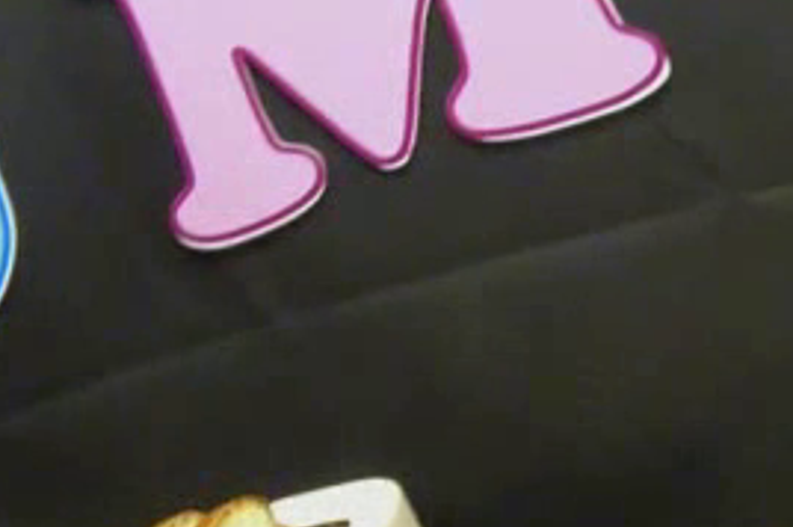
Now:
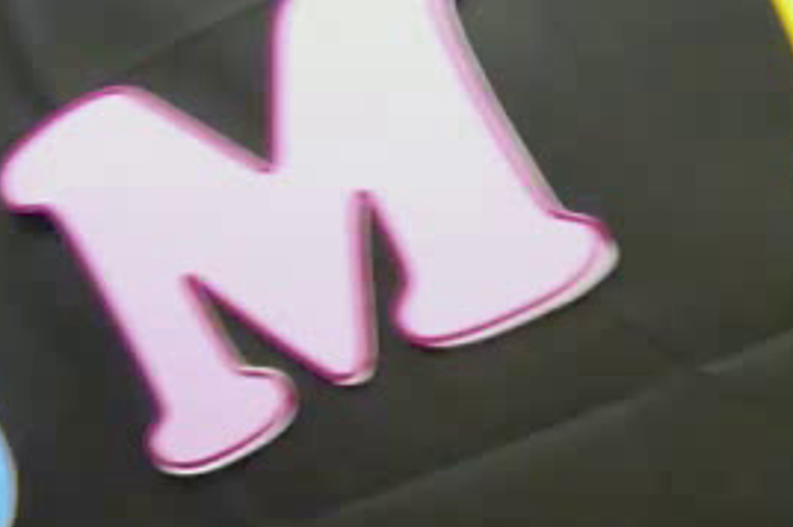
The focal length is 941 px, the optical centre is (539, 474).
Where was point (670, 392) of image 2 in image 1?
[707, 218]
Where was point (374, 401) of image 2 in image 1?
[409, 188]
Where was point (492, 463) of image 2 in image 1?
[521, 269]
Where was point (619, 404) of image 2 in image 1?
[656, 223]
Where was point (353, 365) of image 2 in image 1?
[395, 150]
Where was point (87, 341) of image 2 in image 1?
[121, 109]
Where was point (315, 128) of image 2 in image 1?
out of view
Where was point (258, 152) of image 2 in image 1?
out of view
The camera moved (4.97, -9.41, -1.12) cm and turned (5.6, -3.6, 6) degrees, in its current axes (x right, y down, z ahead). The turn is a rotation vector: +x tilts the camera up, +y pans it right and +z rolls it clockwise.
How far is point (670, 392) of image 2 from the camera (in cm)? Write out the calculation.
Same point in image 1: (707, 218)
Lens distortion: too large to triangulate
Depth ≈ 68.7 cm
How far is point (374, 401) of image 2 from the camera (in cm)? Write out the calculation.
Same point in image 1: (409, 188)
Lens distortion: too large to triangulate
Depth ≈ 68.4 cm
